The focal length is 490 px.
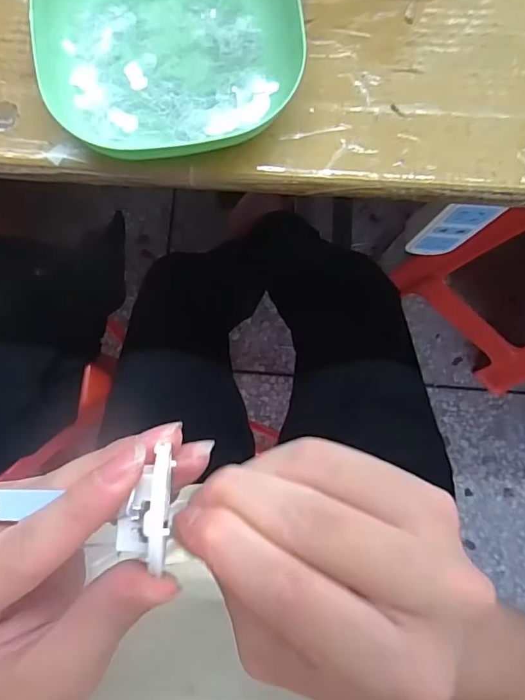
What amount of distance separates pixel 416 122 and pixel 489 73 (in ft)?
0.172

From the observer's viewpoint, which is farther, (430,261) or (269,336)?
(269,336)

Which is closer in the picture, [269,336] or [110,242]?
[110,242]

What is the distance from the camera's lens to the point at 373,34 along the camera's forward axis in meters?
0.301

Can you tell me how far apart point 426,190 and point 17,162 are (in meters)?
0.236

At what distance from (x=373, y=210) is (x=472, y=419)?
0.496 meters

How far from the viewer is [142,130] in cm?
27.8

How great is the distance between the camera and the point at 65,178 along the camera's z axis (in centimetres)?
28.1

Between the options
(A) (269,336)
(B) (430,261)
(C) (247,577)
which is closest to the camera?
(C) (247,577)

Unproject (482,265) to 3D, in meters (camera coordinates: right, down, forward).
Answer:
(0.450, -0.172, 1.069)

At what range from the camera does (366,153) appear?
287 mm

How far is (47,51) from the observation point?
266mm

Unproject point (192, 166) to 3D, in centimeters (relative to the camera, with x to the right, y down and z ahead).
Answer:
(-4.1, -10.4, 28.0)

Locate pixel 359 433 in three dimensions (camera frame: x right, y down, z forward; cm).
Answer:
(10.0, 9.0, 52.4)

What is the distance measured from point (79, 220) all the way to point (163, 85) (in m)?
0.824

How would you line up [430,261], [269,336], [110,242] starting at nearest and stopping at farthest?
1. [110,242]
2. [430,261]
3. [269,336]

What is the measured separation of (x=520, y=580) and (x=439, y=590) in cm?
109.5

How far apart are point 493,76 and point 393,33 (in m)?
0.063

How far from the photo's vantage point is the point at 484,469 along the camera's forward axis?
3.461ft

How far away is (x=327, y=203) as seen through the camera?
38.32 inches

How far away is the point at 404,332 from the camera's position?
0.588m

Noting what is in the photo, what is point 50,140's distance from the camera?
0.277 m

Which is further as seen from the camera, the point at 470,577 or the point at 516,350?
the point at 516,350
